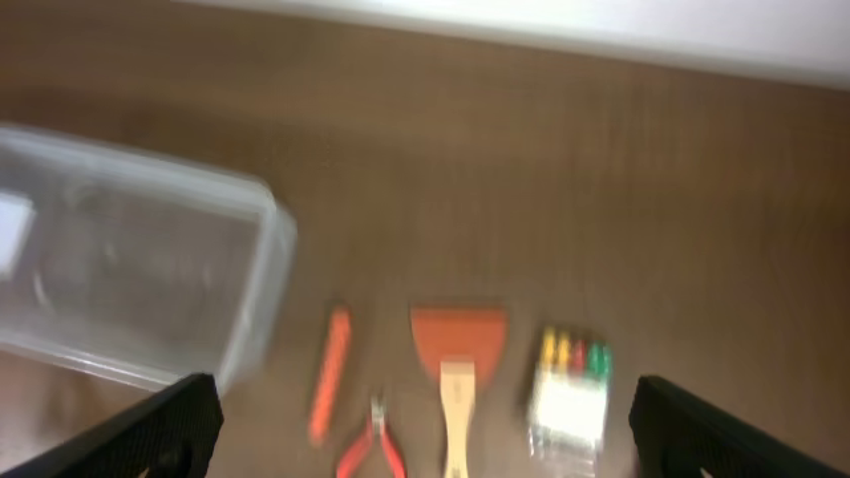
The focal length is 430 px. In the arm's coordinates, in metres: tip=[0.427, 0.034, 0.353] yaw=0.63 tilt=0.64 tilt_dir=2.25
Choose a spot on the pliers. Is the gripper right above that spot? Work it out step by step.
Pliers: at (376, 424)
Where the gripper would land: (437, 343)
Gap right in the image ≈ -0.062 m
Gap up in the image ≈ -0.080 m
Image right, in the arm's axes = (cos(yaw), sin(yaw)) = (cos(0.63), sin(0.63)) = (0.808, 0.589)
Image up, in the arm's axes = (-sin(yaw), cos(yaw)) = (-0.589, 0.808)
Move = gap right × image right + gap up × image up = -0.062 × (0.808, 0.589) + (-0.080) × (-0.589, 0.808) = (-0.003, -0.101) m
New position = tip + move = (0.427, 0.034) + (-0.003, -0.101) = (0.424, -0.067) m
Length of the move = √((-0.003)² + (-0.101)²) = 0.101 m
Lined up (within 0.02 m)? 0.101 ≥ 0.02, so no
